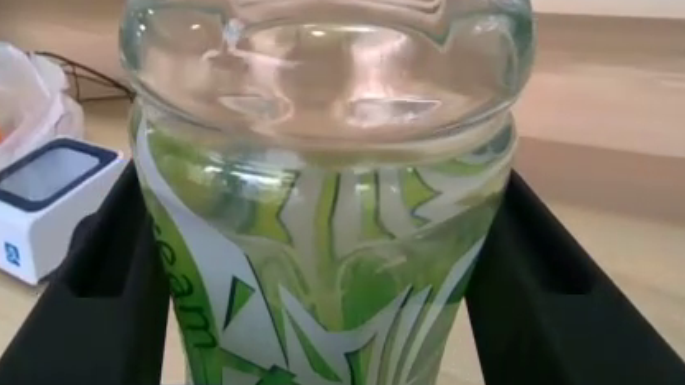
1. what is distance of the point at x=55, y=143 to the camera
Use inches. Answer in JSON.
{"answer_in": 17.8}
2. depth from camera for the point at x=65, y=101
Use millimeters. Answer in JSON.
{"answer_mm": 561}
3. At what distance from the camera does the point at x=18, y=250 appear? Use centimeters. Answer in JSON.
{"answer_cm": 37.4}
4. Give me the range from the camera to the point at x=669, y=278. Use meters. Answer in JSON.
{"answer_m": 0.416}
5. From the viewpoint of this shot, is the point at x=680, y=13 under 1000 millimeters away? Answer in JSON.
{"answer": true}
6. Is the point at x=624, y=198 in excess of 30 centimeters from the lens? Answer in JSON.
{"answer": true}
